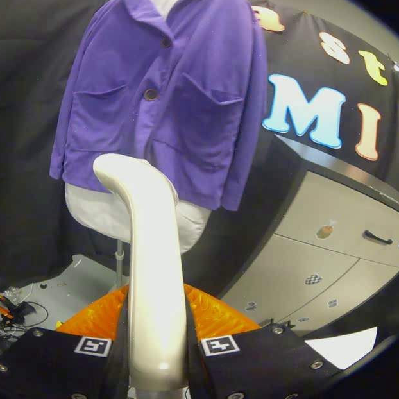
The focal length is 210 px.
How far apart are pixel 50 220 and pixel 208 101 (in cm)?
105.5

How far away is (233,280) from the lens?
448 millimetres

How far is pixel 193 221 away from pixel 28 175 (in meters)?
0.854

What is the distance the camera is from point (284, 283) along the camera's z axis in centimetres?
42.3

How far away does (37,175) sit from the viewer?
2.458ft

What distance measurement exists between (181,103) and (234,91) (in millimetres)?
88

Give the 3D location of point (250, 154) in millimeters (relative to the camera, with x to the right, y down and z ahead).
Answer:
(87, -85, 337)

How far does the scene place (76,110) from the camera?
29.3 cm

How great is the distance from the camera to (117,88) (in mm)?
276

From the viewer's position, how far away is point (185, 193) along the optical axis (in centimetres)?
32.7

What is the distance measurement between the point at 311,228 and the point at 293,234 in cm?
3.7

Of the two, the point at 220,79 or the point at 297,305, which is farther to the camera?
the point at 297,305

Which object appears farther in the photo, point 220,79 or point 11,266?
point 11,266

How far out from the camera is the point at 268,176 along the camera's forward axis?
45.3 centimetres

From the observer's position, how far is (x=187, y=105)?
10.89 inches

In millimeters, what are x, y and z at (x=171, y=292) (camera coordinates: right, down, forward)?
(-13, 57, 102)

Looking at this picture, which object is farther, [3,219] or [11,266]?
[11,266]
